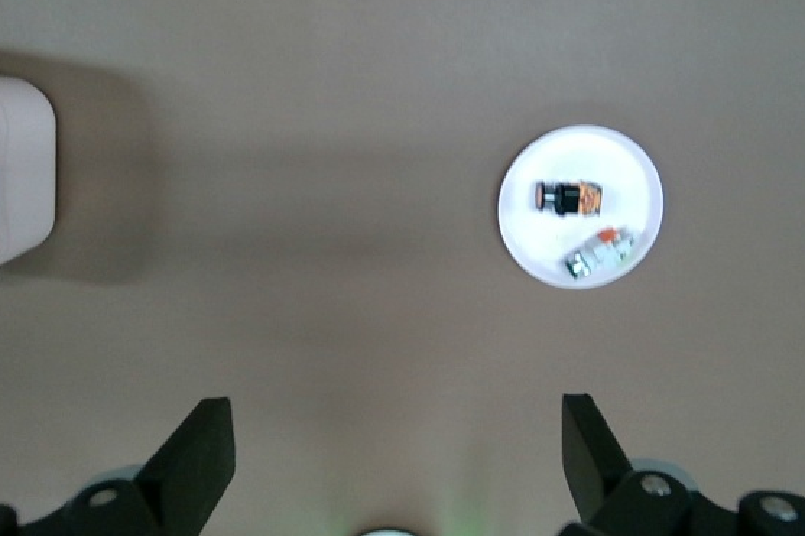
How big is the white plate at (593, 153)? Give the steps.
Actual size ≈ 18.3 cm
Opposite edges: (499, 207), (662, 207)
Size in pixels = 662 - 499 = 163 px
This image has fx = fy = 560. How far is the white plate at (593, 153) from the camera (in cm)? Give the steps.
Depth = focal length * actual size / size in pixels = 560 * 18.3 / 163 = 62.9 cm
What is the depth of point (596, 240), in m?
0.632
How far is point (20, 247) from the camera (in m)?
0.589
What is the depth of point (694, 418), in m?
0.695
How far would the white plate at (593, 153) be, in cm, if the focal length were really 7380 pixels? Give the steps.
Depth = focal length * actual size / size in pixels = 7380 * 18.3 / 163 = 828.6 cm
